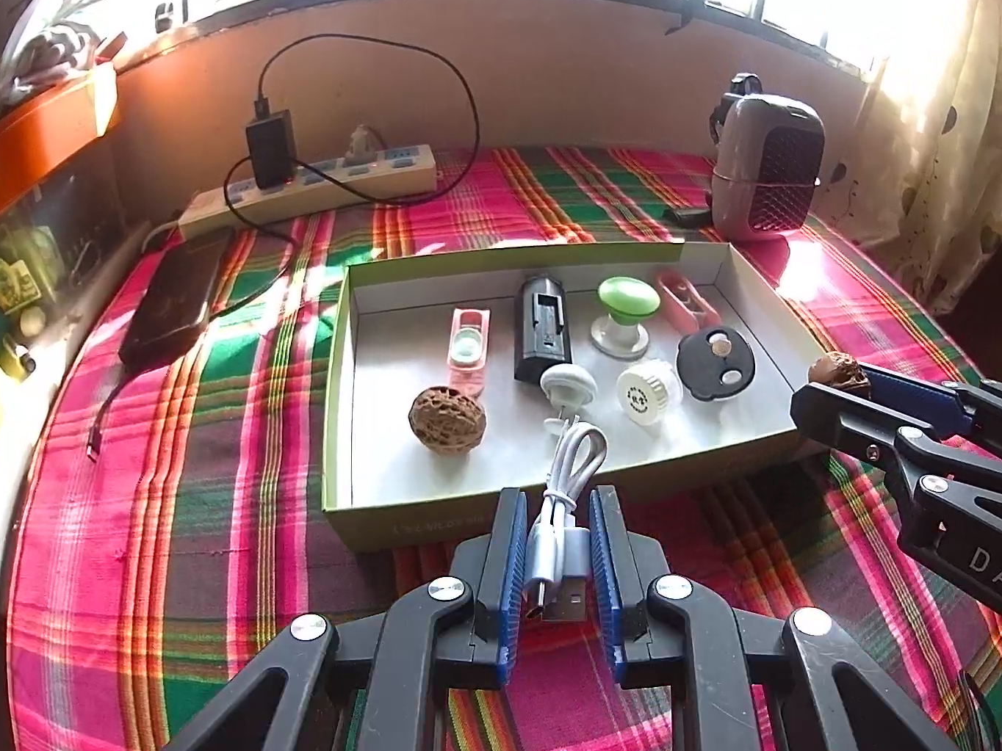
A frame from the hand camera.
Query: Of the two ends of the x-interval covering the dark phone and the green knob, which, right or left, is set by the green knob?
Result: right
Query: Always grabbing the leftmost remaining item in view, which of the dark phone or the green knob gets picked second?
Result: the green knob
